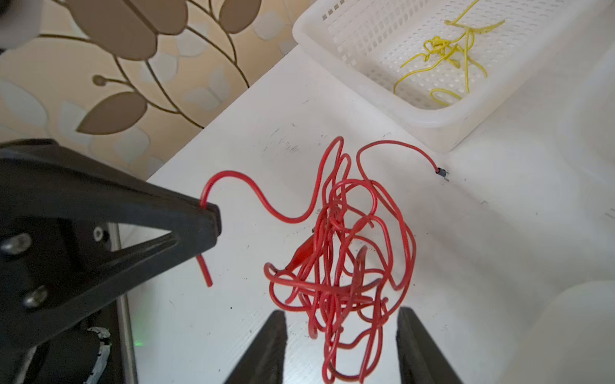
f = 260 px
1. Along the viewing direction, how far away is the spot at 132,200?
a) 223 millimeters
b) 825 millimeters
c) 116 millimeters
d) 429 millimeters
c
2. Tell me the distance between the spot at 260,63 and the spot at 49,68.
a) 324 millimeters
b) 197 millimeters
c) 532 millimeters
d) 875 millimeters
a
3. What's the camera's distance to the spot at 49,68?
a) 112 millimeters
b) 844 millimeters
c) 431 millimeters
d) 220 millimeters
c
